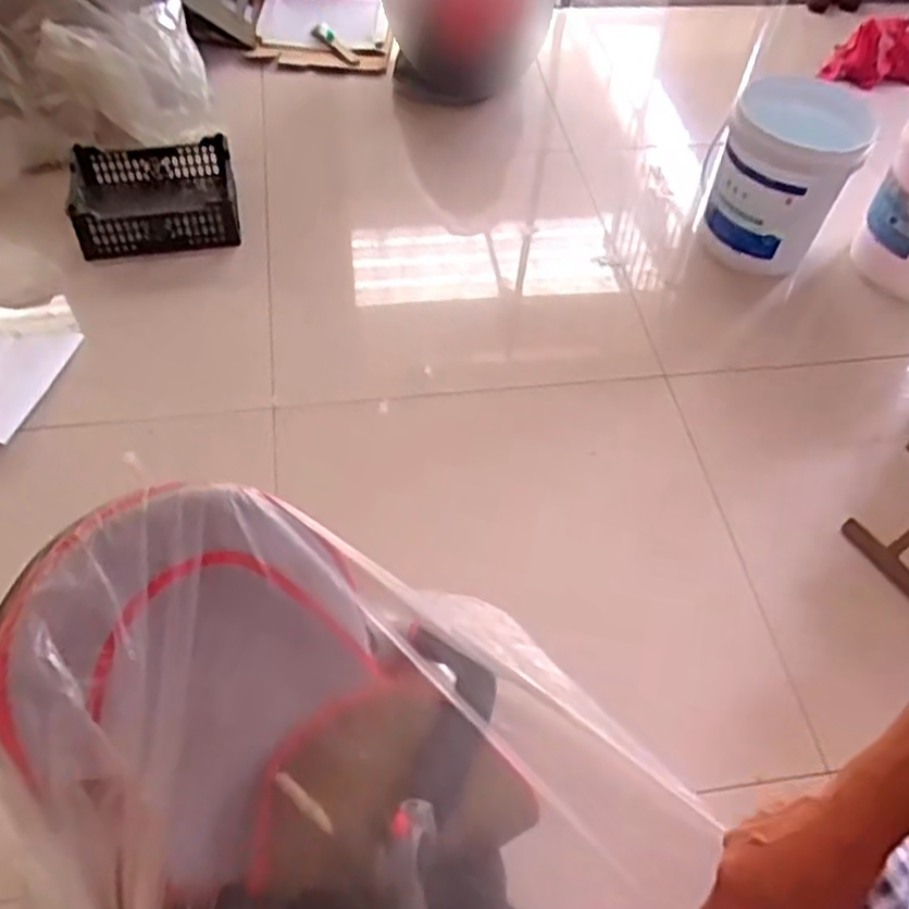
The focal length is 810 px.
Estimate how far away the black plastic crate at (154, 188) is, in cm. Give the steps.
Opposite edges: (66, 204), (236, 188)
True size ≈ 37.8 cm
Size in the image = √((236 - 66)² + (204 - 188)²) = 171 px
Distance = focal length × true size / size in the image = 810 × 37.8 / 171 = 179.1 cm
